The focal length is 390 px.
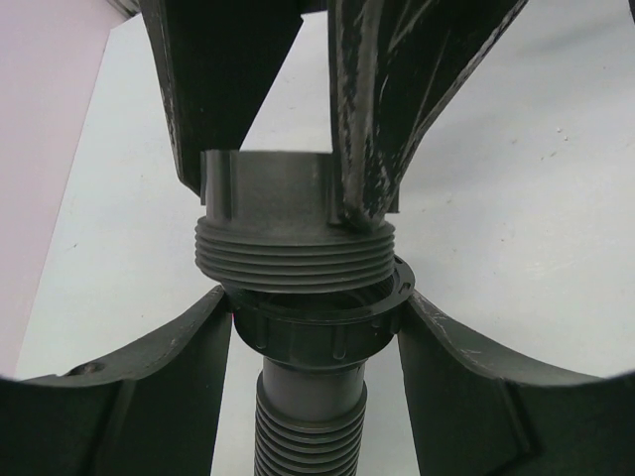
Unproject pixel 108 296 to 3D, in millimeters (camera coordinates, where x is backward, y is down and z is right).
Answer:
(-454, 65, -245)

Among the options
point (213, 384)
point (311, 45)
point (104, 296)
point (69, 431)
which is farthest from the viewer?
point (104, 296)

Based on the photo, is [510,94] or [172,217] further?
[172,217]

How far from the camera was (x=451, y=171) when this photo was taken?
11.93 inches

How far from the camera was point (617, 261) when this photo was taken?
233 millimetres

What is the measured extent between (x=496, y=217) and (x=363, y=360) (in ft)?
0.645

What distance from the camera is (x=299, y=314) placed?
11.4cm

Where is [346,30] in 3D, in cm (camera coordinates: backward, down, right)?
(-7.5, -4.1, 0.6)

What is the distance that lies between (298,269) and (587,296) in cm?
22.2

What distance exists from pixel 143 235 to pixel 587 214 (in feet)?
1.428

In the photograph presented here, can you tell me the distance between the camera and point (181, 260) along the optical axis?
41.2 cm

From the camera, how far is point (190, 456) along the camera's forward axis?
96mm

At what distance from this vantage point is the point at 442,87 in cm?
9.6

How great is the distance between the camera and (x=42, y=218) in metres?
0.551

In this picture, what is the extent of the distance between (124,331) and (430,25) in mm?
433

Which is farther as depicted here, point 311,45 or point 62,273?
point 62,273

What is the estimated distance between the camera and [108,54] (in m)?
0.656
